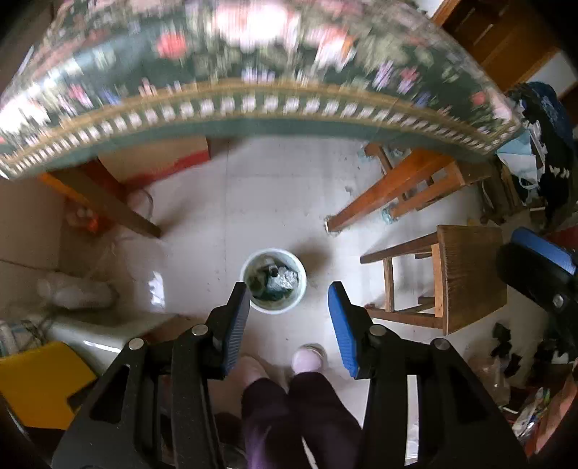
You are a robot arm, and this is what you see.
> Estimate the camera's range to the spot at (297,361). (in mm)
The camera is 690 mm from the spot at (297,361).
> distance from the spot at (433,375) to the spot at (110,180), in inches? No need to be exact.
My estimate is 37 in.
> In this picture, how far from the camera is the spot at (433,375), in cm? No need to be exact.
The depth is 5 cm.
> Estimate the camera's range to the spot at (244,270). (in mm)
The camera is 587 mm from the spot at (244,270).
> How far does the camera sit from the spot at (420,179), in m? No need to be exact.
Estimated at 0.37 m.
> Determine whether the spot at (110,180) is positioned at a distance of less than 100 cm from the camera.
Yes.
